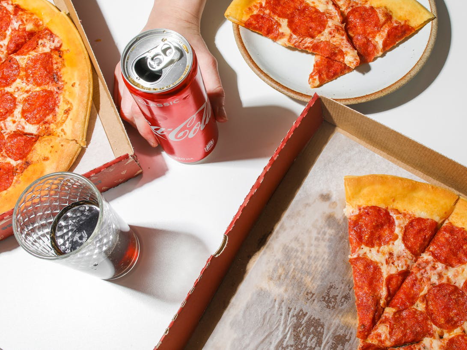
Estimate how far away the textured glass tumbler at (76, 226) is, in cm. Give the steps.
Opposite edges: (14, 208), (139, 250)
Actual size ≈ 11.7 cm
Apparent size = √((139 - 14)² + (250 - 208)²) = 132 px
Focal length ≈ 790 px
Depth = focal length · actual size / apparent size = 790 · 11.7 / 132 = 70.0 cm
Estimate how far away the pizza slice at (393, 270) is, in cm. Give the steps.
Opposite edges: (364, 175), (364, 340)
Actual size ≈ 15.8 cm
Apparent size = 340 - 175 = 165 px
Depth = focal length · actual size / apparent size = 790 · 15.8 / 165 = 75.6 cm
